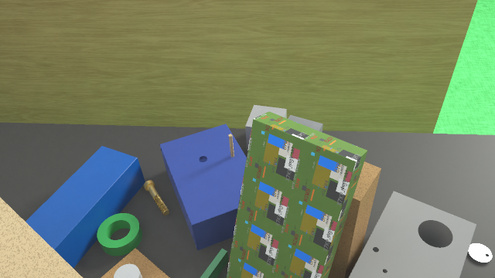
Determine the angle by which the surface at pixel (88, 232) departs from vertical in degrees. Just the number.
0
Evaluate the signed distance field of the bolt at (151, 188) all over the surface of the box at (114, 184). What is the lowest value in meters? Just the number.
0.007
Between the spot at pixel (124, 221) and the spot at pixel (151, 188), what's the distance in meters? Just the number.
0.066
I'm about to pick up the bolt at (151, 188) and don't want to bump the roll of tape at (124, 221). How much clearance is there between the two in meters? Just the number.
0.034
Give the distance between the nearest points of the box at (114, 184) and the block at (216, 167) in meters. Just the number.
0.036
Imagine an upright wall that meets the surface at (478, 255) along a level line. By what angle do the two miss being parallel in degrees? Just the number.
89
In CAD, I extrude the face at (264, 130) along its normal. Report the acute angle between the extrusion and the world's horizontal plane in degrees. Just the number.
20
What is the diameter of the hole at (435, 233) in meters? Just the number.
0.037
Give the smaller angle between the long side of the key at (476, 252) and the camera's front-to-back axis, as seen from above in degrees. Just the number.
75
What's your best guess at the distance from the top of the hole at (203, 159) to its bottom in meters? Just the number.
0.006
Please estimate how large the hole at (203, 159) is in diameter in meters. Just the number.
0.012
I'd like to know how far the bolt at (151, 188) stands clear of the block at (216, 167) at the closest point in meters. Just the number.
0.017
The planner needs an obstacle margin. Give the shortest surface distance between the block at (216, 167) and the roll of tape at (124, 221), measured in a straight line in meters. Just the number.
0.061
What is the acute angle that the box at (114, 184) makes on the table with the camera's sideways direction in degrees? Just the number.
65
